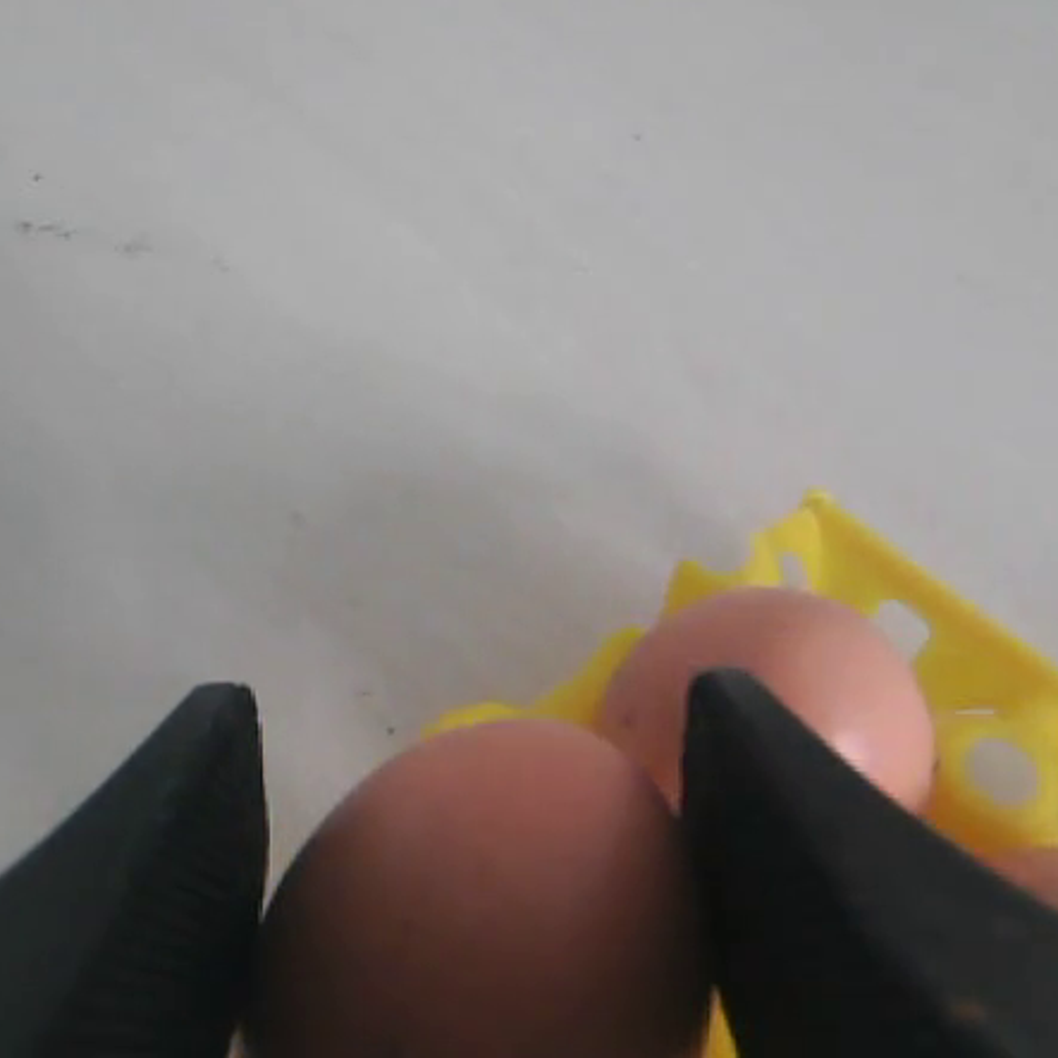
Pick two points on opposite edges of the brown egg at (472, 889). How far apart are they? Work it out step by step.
True size ≈ 3.7 cm
Edge pixels: (280, 889), (693, 889)
Size in pixels = 693 - 280 = 413 px
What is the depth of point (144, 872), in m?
0.083
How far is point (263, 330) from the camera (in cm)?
27.1
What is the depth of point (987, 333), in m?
0.263
